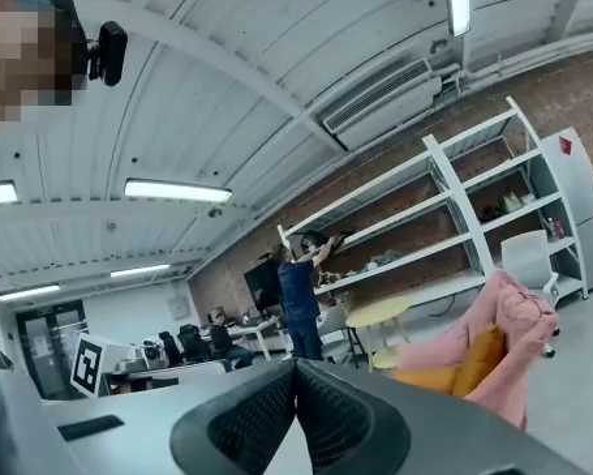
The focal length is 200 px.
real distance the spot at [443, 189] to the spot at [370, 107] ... 1.19 meters
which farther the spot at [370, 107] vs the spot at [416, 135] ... the spot at [416, 135]
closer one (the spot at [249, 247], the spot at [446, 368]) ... the spot at [446, 368]
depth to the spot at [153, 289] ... 4.56 meters
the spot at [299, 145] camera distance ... 2.68 meters
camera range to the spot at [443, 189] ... 1.90 meters
